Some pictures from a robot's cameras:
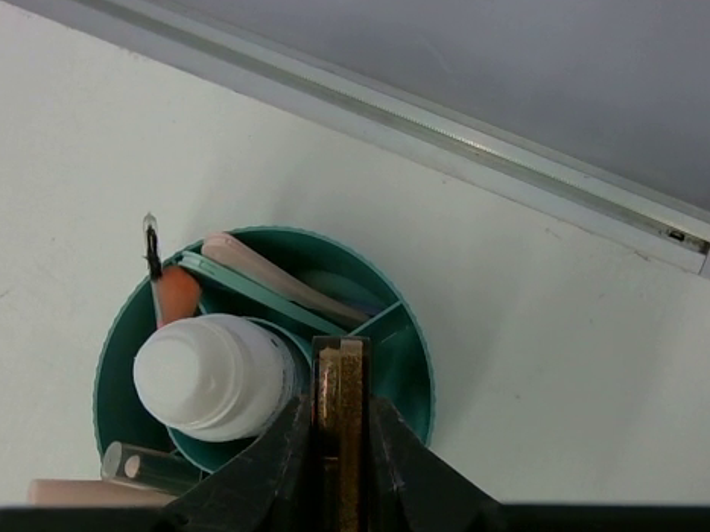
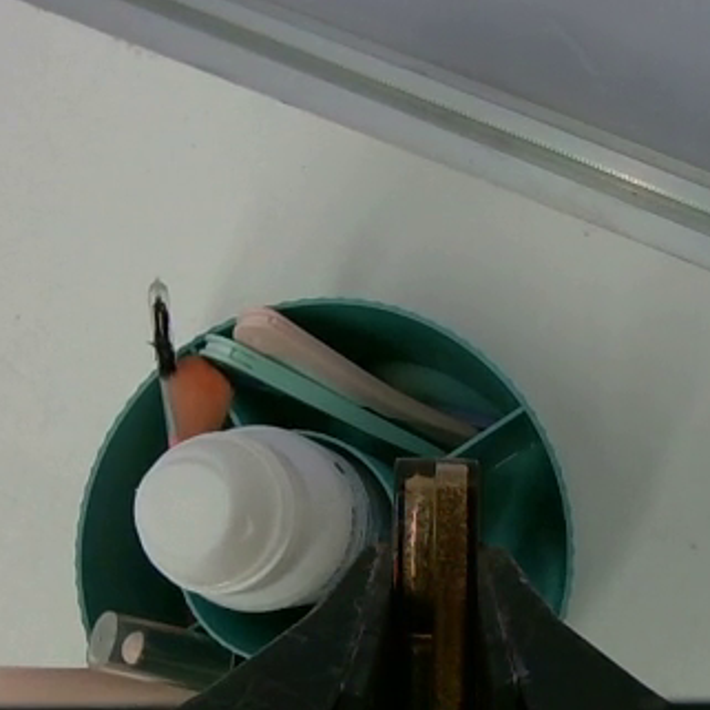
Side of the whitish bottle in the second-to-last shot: left.
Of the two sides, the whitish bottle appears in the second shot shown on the left.
